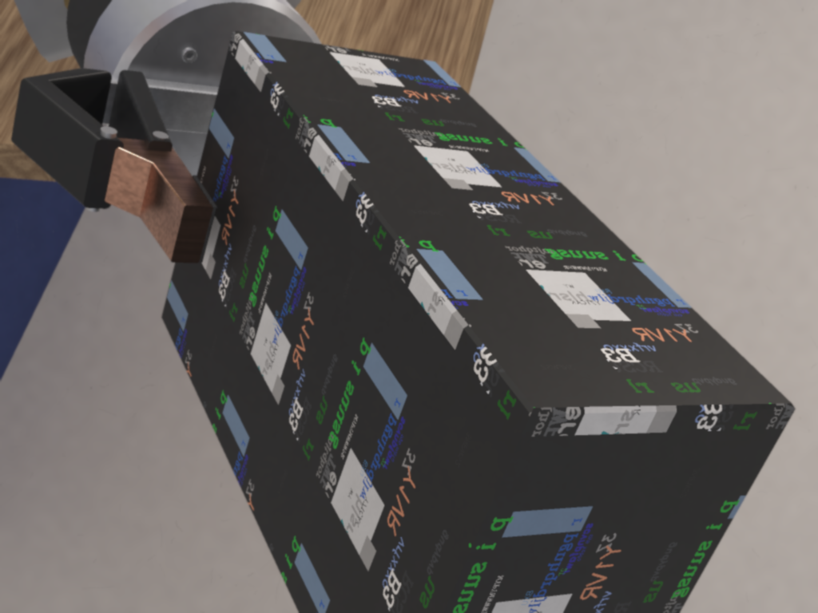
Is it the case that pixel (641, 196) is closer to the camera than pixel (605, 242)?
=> No.
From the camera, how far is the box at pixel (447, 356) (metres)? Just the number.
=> 0.230
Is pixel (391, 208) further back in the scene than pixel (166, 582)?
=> No.
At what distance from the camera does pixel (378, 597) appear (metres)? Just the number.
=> 0.251
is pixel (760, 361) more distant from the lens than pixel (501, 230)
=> Yes.
